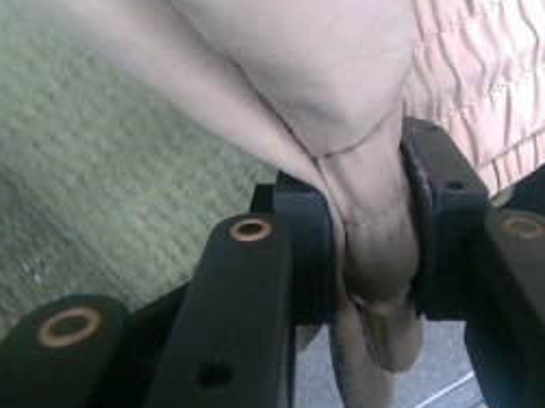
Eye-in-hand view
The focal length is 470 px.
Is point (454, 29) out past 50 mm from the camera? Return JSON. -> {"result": true}
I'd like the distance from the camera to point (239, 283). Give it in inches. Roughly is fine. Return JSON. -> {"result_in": 3}
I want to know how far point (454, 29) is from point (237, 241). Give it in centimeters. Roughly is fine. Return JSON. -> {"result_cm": 9}
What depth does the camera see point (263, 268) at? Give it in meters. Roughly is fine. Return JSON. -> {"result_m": 0.07}
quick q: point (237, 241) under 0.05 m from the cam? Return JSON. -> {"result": false}
